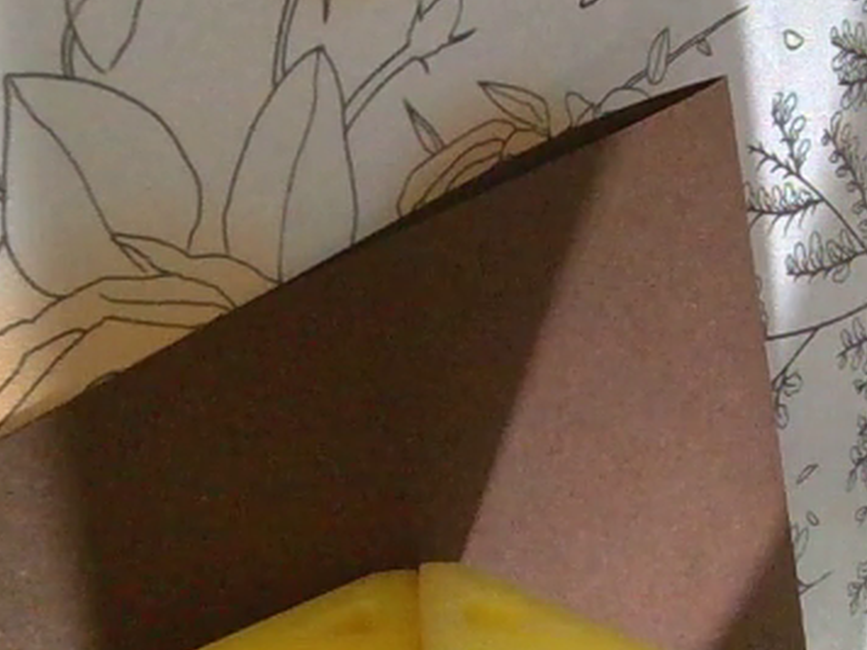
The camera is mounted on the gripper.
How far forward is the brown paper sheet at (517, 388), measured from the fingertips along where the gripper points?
12 mm.
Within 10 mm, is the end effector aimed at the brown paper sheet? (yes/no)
No.
